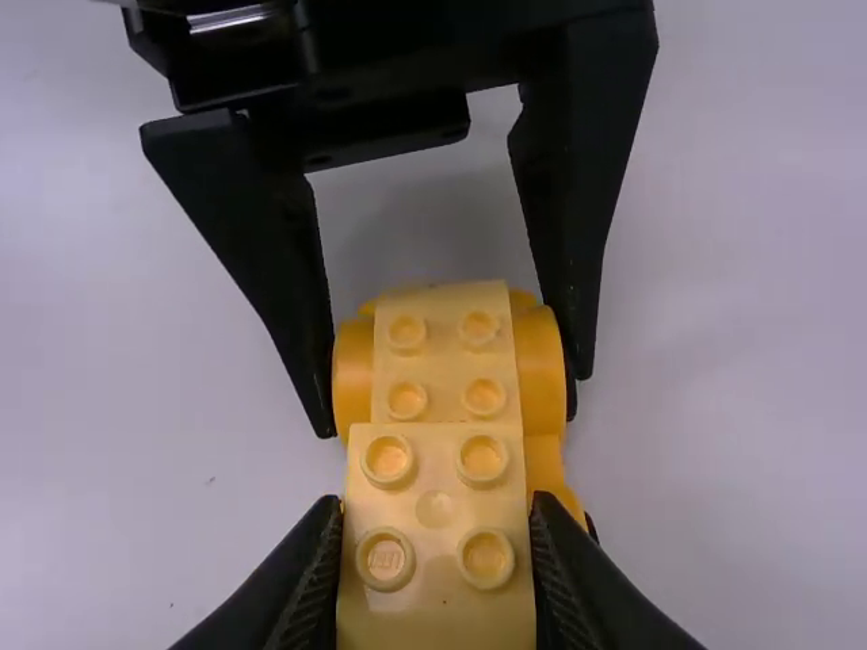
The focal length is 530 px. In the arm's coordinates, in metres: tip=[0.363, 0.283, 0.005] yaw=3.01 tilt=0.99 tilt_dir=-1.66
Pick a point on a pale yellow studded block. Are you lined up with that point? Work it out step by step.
Pale yellow studded block: at (434, 570)
Where the gripper would land if it went straight down: (439, 525)
Offset right in the image: about 0.000 m
Offset up in the image: about -0.008 m
Image right, in the arm's axes = (cos(yaw), sin(yaw)) = (cos(3.01), sin(3.01)) = (-0.991, 0.131)
Image up, in the arm's axes = (-sin(yaw), cos(yaw)) = (-0.131, -0.991)
Move = offset right * image right + offset up * image up = 0.000 * (-0.991, 0.131) + (-0.008) * (-0.131, -0.991) = (0.001, 0.008) m
New position = tip + move = (0.363, 0.283) + (0.001, 0.008) = (0.364, 0.291) m
Length of the move = sqrt(0.001^2 + 0.008^2) = 0.008 m
Lined up (within 0.02 m)? 0.008 < 0.02, so yes
